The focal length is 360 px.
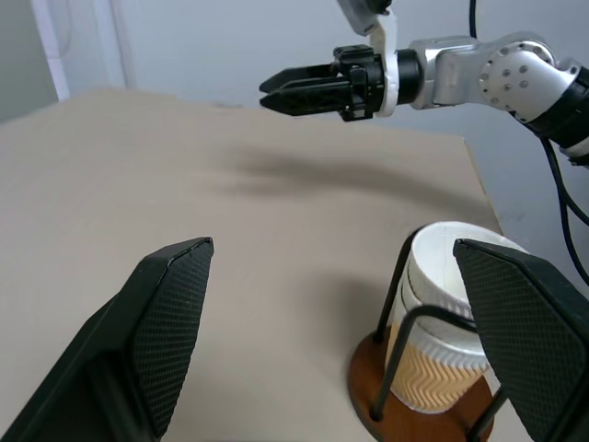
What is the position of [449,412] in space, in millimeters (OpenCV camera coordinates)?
(107, 131, 246)

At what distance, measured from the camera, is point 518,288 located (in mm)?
74

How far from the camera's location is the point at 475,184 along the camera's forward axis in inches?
20.74

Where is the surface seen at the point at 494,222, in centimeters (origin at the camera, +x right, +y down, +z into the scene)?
(25.4, 0.0, 45.5)

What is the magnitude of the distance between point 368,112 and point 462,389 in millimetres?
246

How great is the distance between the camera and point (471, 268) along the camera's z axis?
0.096m

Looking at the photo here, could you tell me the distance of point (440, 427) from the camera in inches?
9.37

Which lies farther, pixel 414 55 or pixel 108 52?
pixel 108 52

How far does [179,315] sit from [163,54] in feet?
3.135

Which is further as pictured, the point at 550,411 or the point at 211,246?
the point at 211,246

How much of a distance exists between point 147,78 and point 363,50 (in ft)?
2.479

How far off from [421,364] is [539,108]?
0.846 ft

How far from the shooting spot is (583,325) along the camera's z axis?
0.060 meters

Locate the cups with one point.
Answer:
(449,346)

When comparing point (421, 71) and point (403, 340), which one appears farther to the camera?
point (421, 71)

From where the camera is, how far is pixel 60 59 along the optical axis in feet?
3.103

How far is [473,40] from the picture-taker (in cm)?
34.0

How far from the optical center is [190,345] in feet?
0.282
